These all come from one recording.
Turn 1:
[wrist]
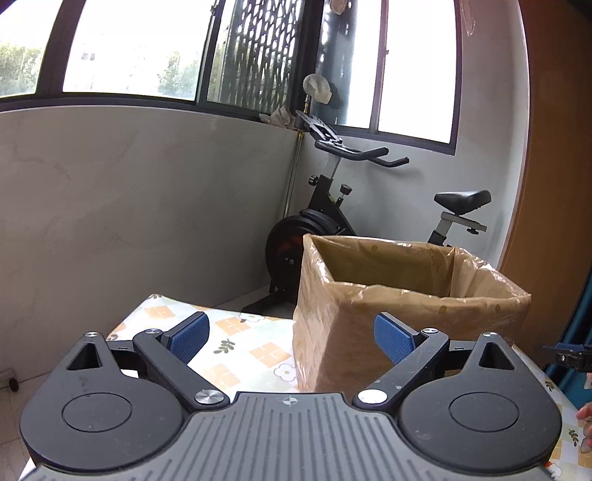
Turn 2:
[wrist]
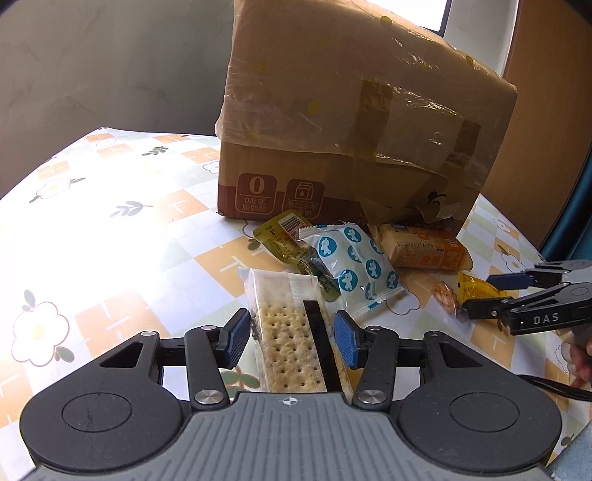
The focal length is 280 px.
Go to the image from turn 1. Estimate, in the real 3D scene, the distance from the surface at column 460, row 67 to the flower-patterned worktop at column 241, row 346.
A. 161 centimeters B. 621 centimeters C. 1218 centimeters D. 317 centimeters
A. 161 centimeters
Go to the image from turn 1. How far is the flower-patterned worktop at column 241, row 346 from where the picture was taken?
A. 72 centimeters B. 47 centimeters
B. 47 centimeters
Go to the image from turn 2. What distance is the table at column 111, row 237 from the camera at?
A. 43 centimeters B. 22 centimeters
B. 22 centimeters
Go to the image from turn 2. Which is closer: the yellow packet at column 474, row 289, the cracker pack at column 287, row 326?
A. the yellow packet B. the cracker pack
B. the cracker pack
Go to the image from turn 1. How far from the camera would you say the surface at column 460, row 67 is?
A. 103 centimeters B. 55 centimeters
A. 103 centimeters
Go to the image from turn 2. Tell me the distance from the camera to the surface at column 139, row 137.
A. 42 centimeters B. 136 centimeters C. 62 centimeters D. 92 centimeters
A. 42 centimeters
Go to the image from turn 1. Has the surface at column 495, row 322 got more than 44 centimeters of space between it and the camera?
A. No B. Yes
A. No
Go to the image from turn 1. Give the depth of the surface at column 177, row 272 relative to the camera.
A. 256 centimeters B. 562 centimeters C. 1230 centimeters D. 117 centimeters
D. 117 centimeters
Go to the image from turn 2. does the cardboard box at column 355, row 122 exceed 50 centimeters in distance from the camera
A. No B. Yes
A. No
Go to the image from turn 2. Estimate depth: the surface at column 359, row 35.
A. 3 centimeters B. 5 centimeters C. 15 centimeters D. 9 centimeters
C. 15 centimeters
